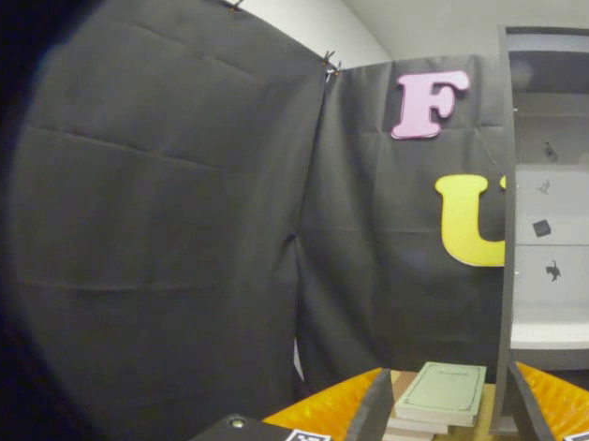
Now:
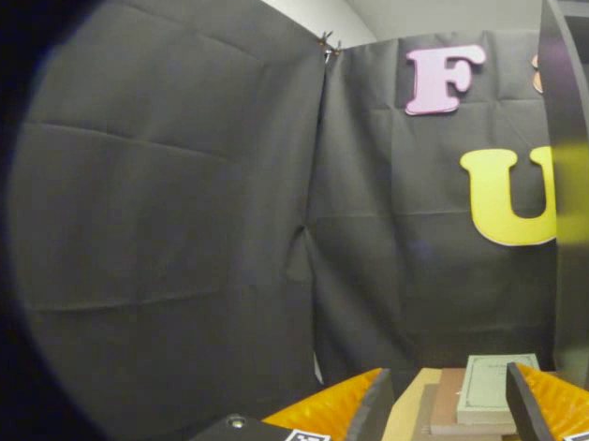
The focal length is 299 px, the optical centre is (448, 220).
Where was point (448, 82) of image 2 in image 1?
[431, 108]
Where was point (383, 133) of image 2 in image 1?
[370, 154]
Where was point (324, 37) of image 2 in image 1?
[326, 57]
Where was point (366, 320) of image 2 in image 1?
[344, 323]
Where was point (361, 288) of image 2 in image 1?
[341, 294]
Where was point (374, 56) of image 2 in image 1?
[368, 79]
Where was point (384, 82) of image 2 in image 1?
[375, 106]
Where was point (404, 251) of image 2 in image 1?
[379, 263]
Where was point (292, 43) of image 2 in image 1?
[294, 64]
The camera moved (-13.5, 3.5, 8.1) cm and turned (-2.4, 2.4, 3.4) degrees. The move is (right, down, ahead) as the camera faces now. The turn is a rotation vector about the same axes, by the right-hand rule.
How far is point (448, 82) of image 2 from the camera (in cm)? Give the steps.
Match in image 1: (431, 108)
Lens distortion: too large to triangulate
Depth by eye ≈ 99.2 cm
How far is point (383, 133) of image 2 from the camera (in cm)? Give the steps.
Match in image 1: (370, 154)
Lens distortion: too large to triangulate
Depth by eye ≈ 98.8 cm
